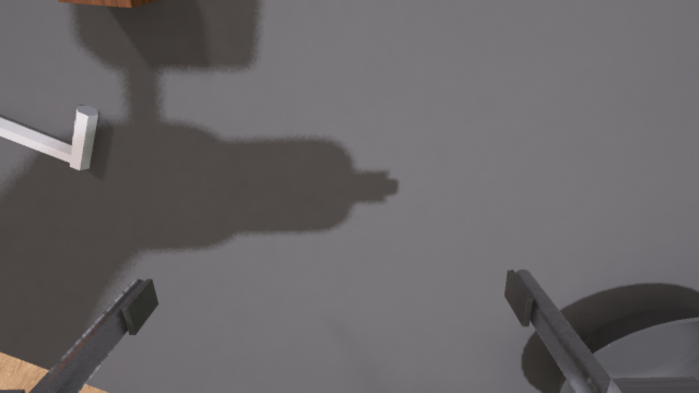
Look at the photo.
Which way should I jog the tool to line it up with the hex key at 57,145, left or right? -> Pretty sure it's left.
how much do i slide the jaws over and up or down so they're lined up on the bowl at 648,347 -> Correction is 204 mm to the right and 119 mm down.
Work out how far the gripper fingertips are from the spot at 81,231. -> About 174 mm from the spot at 81,231.
The hex key at 57,145: does the gripper go up or down in its camera picture to point straight at it? -> Up.
Please find the distance between the spot at 31,215 and the gripper's fingertips. -> The spot at 31,215 is 192 mm away.
In 3D, how far are the fingertips from the spot at 465,238? -> It measures 121 mm.
